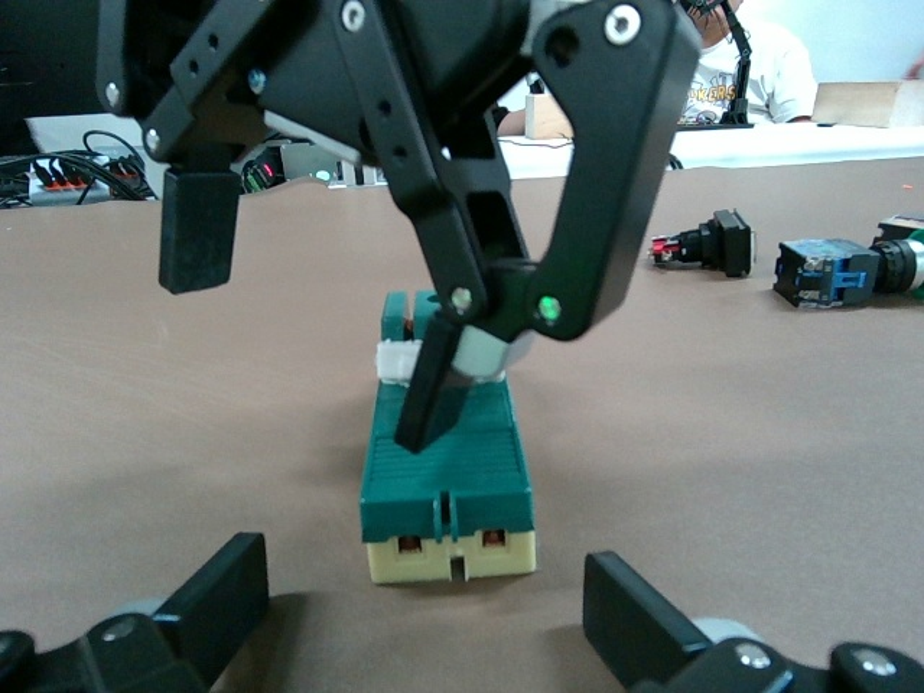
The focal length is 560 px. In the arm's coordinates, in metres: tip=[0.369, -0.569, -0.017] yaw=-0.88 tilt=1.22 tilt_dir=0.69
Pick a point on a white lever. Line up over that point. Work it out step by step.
White lever: at (399, 361)
Where the gripper would land: (431, 564)
Offset right in the picture ≈ -0.007 m
Offset up in the picture ≈ 0.024 m
Picture right, in the arm's axes = (cos(yaw), sin(yaw)) = (cos(-0.88), sin(-0.88)) = (0.637, -0.771)
Picture up, in the arm's axes = (-sin(yaw), cos(yaw)) = (0.771, 0.637)
Move = offset right · picture right + offset up · picture up = -0.007 · (0.637, -0.771) + 0.024 · (0.771, 0.637) = (0.014, 0.021) m
Target = tip + move = (0.369, -0.569) + (0.014, 0.021) = (0.383, -0.548) m
Distance to move = √(0.014² + 0.021²) = 0.025 m
Lined up to begin with (within 0.02 m)? 0.025 ≥ 0.02, so no
